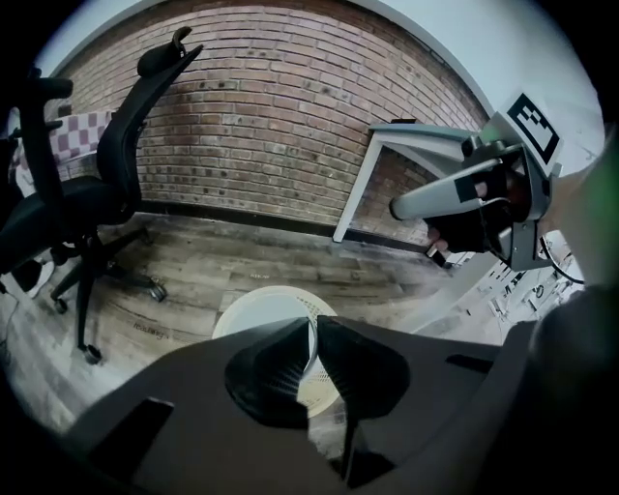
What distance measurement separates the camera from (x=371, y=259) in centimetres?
100.5

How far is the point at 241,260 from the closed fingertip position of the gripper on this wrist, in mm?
691

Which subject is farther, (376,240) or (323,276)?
(376,240)

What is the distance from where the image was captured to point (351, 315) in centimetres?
61.9

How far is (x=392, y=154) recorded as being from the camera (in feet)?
2.437

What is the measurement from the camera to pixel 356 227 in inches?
42.16

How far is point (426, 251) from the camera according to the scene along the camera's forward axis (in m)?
1.331

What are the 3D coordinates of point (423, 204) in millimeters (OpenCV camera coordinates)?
(93, -33, 102)

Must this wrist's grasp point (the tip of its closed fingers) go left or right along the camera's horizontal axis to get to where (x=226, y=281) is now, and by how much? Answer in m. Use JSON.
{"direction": "left", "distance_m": 0.379}

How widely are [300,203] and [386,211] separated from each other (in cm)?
63.5

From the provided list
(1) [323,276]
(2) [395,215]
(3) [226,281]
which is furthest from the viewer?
(1) [323,276]

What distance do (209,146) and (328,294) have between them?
1.003m

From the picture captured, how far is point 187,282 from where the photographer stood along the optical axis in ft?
1.680

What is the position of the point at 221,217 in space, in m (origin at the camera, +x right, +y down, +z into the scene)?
(-0.588, -0.181, 0.874)

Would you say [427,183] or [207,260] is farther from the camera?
[427,183]

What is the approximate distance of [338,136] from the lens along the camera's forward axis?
67.2 centimetres

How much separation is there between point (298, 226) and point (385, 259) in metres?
0.703

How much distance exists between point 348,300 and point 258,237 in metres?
0.628

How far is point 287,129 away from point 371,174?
55.6cm

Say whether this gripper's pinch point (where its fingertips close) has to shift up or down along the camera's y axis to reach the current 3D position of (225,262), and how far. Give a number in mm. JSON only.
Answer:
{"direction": "down", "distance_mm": 37}

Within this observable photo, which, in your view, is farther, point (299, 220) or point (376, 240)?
point (376, 240)

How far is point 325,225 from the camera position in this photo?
1012mm

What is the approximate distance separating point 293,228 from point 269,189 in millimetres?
310

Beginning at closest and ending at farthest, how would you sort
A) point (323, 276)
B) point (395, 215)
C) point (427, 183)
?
point (395, 215), point (323, 276), point (427, 183)

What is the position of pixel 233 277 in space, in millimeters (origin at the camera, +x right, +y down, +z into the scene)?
(-349, 153, 608)

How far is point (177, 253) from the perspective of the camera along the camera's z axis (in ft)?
1.959

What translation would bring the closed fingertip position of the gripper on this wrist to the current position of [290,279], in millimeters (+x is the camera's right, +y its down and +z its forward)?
(-106, 120, 583)
